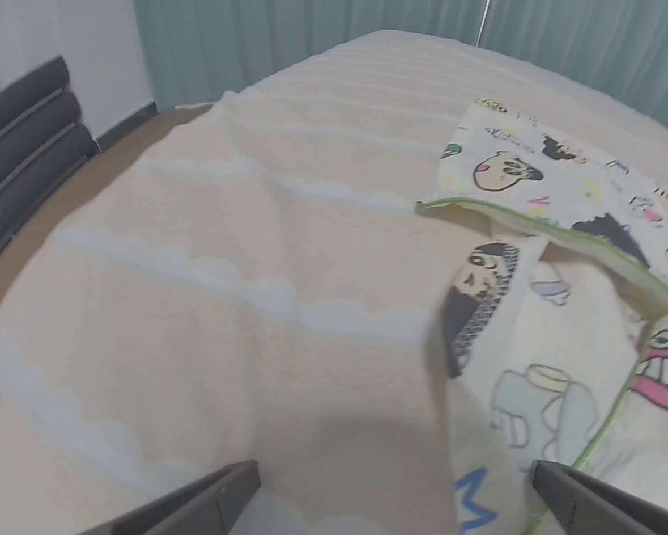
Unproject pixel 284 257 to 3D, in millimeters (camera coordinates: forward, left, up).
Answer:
(127, 21, 5)

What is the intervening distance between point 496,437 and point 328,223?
0.11m

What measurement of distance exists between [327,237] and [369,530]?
112 millimetres

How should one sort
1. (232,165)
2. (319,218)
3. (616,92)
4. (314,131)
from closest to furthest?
(319,218), (232,165), (314,131), (616,92)

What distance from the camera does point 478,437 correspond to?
0.07 meters

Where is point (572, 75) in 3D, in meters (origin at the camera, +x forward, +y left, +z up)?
(0.937, -0.978, 0.921)

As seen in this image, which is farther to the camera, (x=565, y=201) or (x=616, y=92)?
(x=616, y=92)

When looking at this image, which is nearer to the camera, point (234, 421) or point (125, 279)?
point (234, 421)

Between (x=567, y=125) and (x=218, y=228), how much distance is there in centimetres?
42.2

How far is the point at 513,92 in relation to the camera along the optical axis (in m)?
0.37

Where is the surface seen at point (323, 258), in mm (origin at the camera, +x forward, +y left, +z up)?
(125, 5, 4)

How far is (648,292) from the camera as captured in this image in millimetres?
90

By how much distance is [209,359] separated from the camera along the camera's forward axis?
0.310 feet

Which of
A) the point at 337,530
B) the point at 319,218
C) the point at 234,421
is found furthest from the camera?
the point at 319,218

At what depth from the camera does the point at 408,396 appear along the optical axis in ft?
0.26

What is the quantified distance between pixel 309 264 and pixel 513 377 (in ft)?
0.29

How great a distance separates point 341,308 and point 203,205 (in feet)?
0.33

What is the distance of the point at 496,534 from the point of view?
4.8 centimetres

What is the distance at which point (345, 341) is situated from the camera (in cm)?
9.7

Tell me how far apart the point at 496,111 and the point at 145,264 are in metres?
0.31

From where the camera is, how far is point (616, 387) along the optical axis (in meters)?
0.07

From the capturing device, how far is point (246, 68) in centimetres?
147.0

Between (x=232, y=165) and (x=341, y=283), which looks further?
(x=232, y=165)
